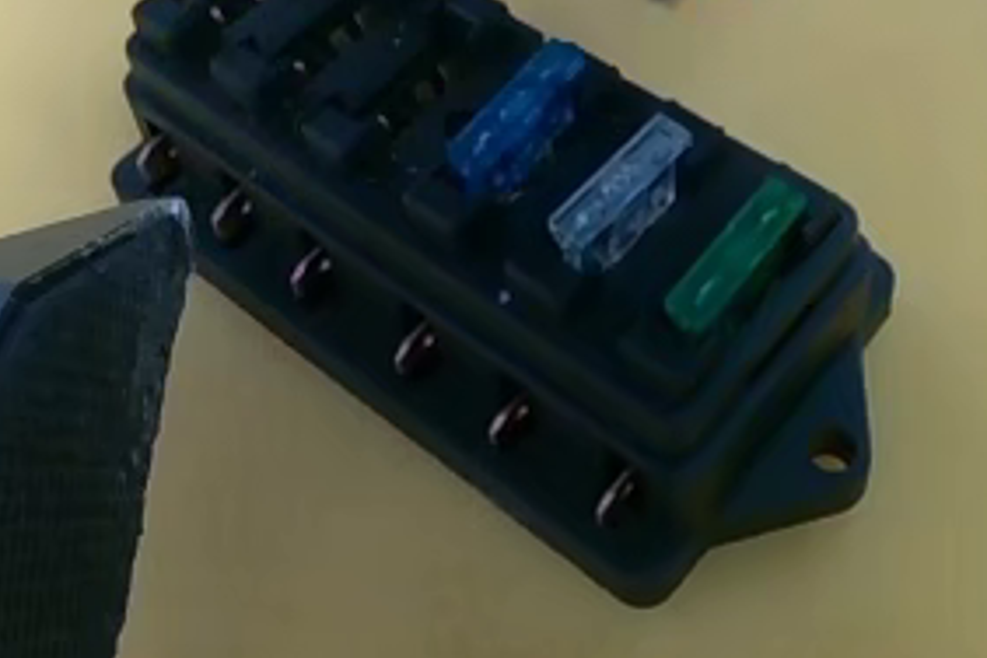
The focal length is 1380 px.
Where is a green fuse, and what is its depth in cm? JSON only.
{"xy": [726, 267], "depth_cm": 14.8}
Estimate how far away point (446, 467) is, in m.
0.166
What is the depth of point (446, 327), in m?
0.160
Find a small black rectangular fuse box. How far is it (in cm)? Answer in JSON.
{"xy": [617, 313], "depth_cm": 15.1}
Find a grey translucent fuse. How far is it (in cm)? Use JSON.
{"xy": [624, 197], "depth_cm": 15.3}
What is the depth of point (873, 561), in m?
0.158
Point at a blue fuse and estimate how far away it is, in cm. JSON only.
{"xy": [502, 145], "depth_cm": 15.8}
